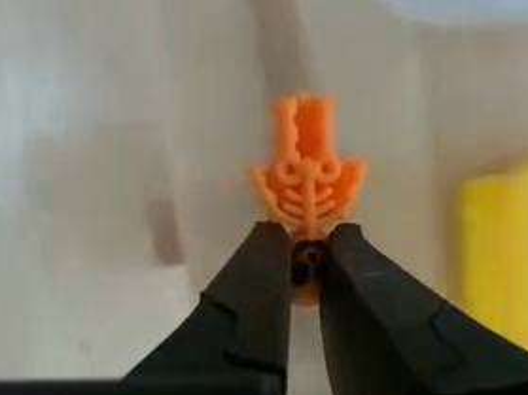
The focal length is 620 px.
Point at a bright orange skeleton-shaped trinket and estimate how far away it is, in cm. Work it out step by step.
Position in the image: (305, 182)
Edge pixels: (275, 154), (358, 186)
Apparent size = √((358 - 275)² + (186 - 154)²) = 89 px
True size ≈ 1.6 cm
Depth = focal length · true size / apparent size = 620 · 1.6 / 89 = 11.1 cm
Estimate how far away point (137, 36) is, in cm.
19.2
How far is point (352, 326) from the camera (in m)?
0.080
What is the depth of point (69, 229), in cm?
19.3
